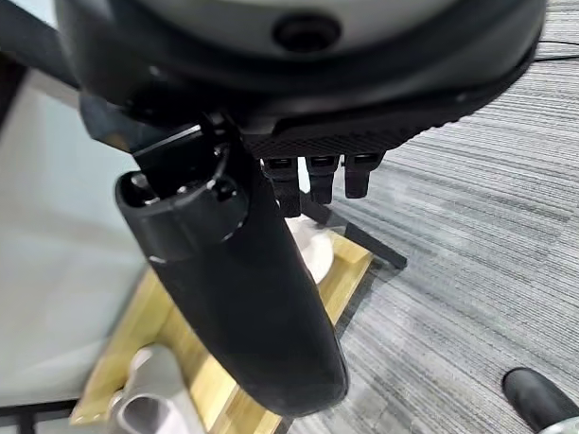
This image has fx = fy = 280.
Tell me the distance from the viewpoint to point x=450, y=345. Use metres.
0.525
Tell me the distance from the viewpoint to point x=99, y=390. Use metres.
0.510
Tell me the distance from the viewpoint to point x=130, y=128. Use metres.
0.061
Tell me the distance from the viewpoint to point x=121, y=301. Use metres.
0.493
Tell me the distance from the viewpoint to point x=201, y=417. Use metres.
0.430
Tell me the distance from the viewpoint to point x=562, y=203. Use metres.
0.478
